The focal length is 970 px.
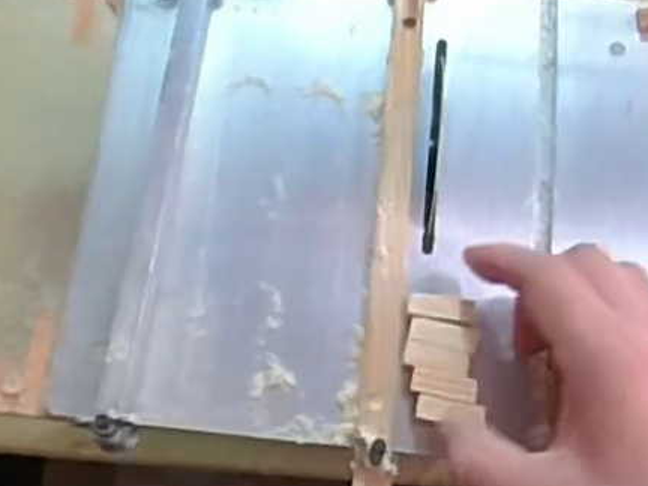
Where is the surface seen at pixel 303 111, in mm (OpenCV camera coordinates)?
(-9, -59, 437)

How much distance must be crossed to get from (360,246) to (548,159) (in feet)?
0.313

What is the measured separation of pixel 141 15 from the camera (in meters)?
0.454

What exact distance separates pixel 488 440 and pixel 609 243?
0.401 ft

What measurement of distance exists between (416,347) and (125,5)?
216 mm

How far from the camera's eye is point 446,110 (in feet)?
1.458

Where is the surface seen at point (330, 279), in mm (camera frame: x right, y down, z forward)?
(3, 16, 412)

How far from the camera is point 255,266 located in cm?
41.2

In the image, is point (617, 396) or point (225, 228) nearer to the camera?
point (617, 396)

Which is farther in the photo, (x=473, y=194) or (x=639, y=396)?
(x=473, y=194)

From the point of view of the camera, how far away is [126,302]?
0.398 metres

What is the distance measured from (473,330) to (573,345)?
0.070m

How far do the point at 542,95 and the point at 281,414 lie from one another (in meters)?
0.188

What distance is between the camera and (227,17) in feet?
1.494

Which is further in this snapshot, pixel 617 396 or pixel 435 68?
pixel 435 68

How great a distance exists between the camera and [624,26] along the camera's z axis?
1.494ft

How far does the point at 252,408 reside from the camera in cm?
39.4

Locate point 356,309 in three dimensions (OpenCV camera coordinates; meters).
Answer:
(0.014, 0.028, 0.408)

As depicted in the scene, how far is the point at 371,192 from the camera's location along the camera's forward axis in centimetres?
42.6

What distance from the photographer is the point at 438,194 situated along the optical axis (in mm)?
431

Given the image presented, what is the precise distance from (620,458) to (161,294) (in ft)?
0.631

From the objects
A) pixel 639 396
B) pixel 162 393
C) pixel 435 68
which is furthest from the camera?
pixel 435 68

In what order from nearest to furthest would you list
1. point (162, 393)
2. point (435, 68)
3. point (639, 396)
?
point (639, 396)
point (162, 393)
point (435, 68)
